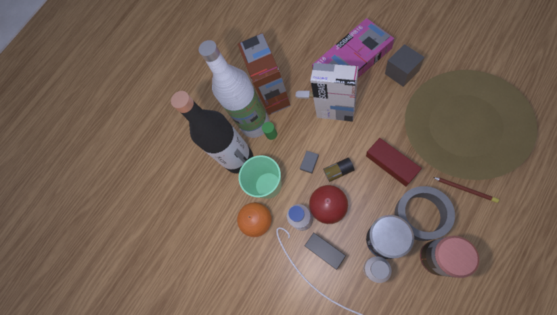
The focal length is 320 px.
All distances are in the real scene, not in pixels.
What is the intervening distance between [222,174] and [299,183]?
0.620 ft

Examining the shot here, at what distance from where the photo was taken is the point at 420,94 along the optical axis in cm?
72.8

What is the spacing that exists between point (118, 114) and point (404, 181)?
2.493 ft

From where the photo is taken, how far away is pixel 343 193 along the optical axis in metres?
0.652

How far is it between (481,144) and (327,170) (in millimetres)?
330

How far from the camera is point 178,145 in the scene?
32.49 inches

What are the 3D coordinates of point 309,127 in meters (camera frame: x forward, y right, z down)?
(0.772, 0.073, -0.072)

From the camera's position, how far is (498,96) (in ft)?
2.294

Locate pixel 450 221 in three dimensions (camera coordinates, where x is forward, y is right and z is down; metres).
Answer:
(0.606, 0.324, 0.121)

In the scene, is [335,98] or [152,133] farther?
[152,133]

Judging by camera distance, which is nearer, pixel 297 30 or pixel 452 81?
pixel 452 81

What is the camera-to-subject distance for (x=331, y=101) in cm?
68.1

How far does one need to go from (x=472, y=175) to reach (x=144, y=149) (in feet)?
2.531

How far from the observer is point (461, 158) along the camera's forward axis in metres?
0.678

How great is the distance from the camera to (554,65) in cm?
70.8

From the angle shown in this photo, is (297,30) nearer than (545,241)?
No

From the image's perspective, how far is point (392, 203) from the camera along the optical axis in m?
0.682
